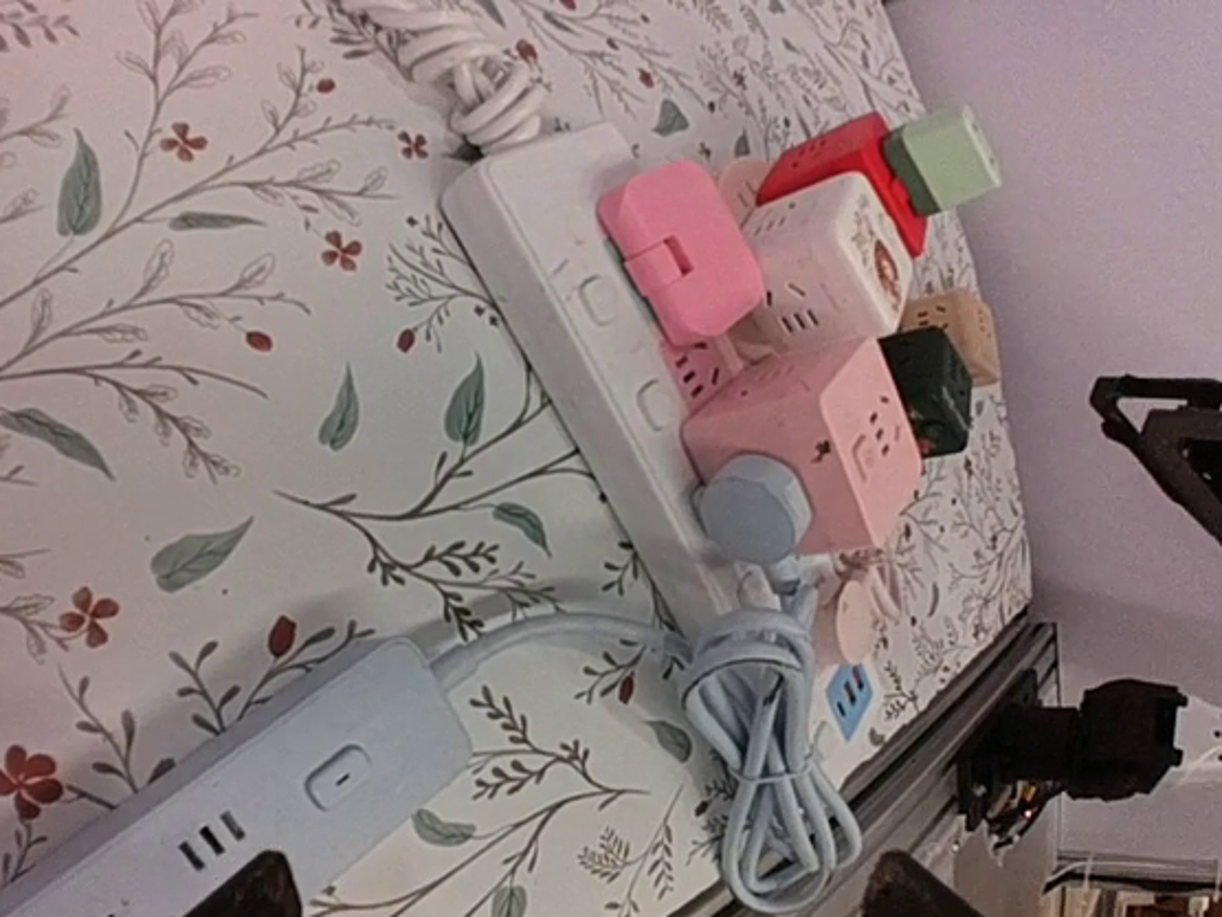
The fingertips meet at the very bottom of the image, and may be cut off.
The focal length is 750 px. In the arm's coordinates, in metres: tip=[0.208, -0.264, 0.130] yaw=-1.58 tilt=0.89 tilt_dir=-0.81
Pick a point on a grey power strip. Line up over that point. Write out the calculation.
Grey power strip: pixel (315, 779)
Where the gripper would land: (308, 776)
Gap right in the picture: about 0.001 m
Gap up in the picture: about -0.001 m
Picture right, in the arm's axes = (cos(yaw), sin(yaw)) = (cos(-1.58), sin(-1.58)) = (-0.009, -1.000)
Picture up, in the arm's axes = (-sin(yaw), cos(yaw)) = (1.000, -0.009)
Move = gap right * picture right + gap up * picture up = 0.001 * (-0.009, -1.000) + (-0.001) * (1.000, -0.009) = (-0.001, -0.001) m
Goal = tip + move = (0.208, -0.264) + (-0.001, -0.001) = (0.207, -0.265) m
Distance to move = sqrt((-0.001)^2 + (-0.001)^2) = 0.001 m
Lined up already (within 0.02 m)? 0.001 < 0.02, so yes
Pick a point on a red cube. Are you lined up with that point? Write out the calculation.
Red cube: pixel (853, 148)
Where the gripper would land: (308, 776)
Gap right in the picture: about 0.195 m
Gap up in the picture: about 0.238 m
Picture right, in the arm's axes = (cos(yaw), sin(yaw)) = (cos(-1.58), sin(-1.58)) = (-0.009, -1.000)
Picture up, in the arm's axes = (-sin(yaw), cos(yaw)) = (1.000, -0.009)
Move = gap right * picture right + gap up * picture up = 0.195 * (-0.009, -1.000) + 0.238 * (1.000, -0.009) = (0.236, -0.197) m
Goal = tip + move = (0.208, -0.264) + (0.236, -0.197) = (0.444, -0.461) m
Distance to move = sqrt(0.236^2 + (-0.197)^2) = 0.307 m
Lined up (within 0.02 m)? 0.307 >= 0.02, so no
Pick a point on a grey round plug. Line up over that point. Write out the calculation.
Grey round plug: pixel (754, 511)
Where the gripper would land: (308, 776)
Gap right in the picture: about 0.133 m
Gap up in the picture: about 0.074 m
Picture right, in the arm's axes = (cos(yaw), sin(yaw)) = (cos(-1.58), sin(-1.58)) = (-0.009, -1.000)
Picture up, in the arm's axes = (-sin(yaw), cos(yaw)) = (1.000, -0.009)
Move = gap right * picture right + gap up * picture up = 0.133 * (-0.009, -1.000) + 0.074 * (1.000, -0.009) = (0.073, -0.134) m
Goal = tip + move = (0.208, -0.264) + (0.073, -0.134) = (0.281, -0.398) m
Distance to move = sqrt(0.073^2 + (-0.134)^2) = 0.153 m
Lined up already (within 0.02 m)? 0.153 >= 0.02, so no
